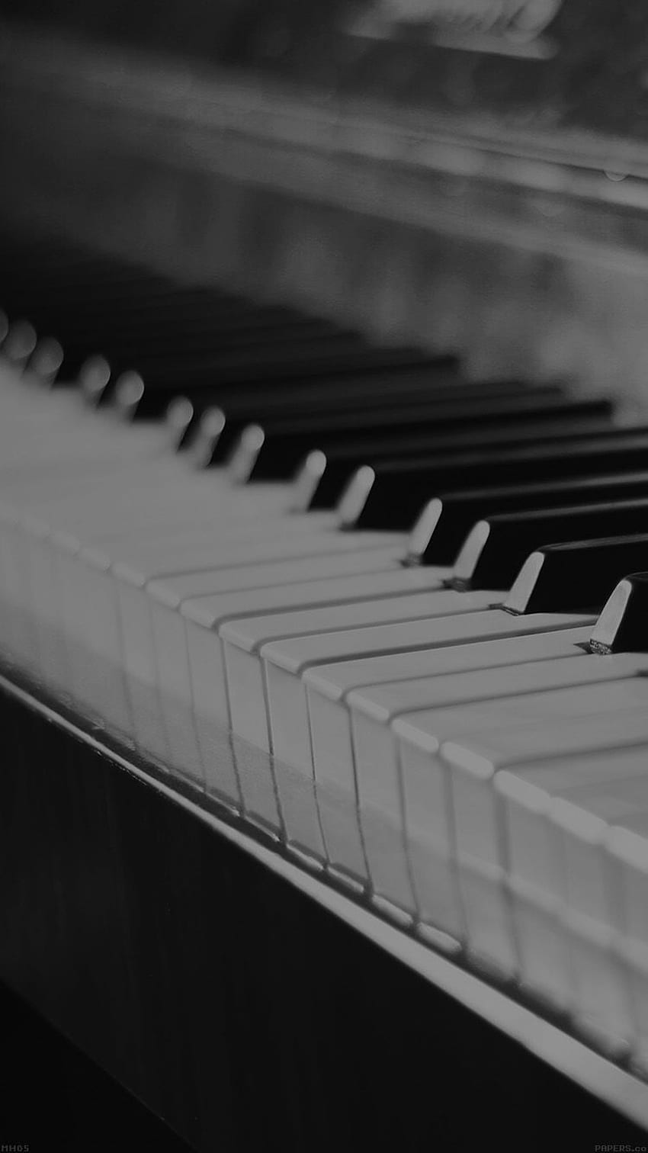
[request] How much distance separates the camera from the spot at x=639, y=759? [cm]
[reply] around 34.0 cm
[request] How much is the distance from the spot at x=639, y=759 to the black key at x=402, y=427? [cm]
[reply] around 17.0 cm
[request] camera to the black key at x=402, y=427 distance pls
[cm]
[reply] around 49.9 cm
